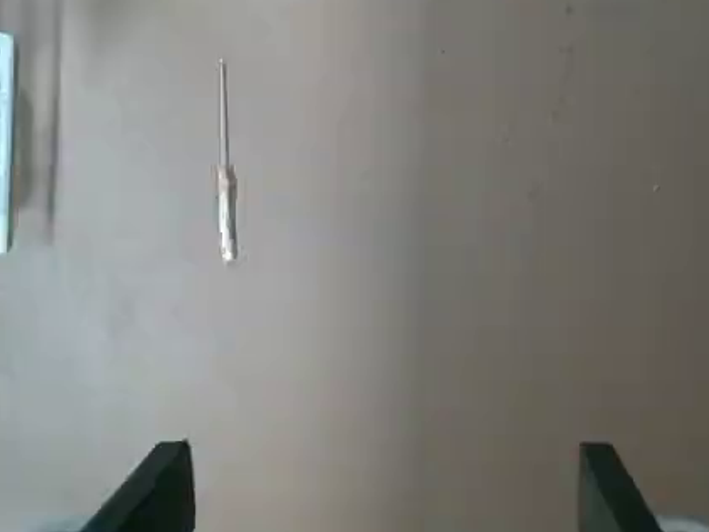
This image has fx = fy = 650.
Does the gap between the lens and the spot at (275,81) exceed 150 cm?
No.
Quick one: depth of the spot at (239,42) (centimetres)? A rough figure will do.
Roughly 63 cm.
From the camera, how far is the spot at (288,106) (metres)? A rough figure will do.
Roughly 0.63 m.
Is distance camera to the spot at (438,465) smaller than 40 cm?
No.
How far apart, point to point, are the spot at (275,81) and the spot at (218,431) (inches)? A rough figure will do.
Roughly 14 in.
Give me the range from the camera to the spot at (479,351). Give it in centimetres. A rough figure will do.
Roughly 62 cm.
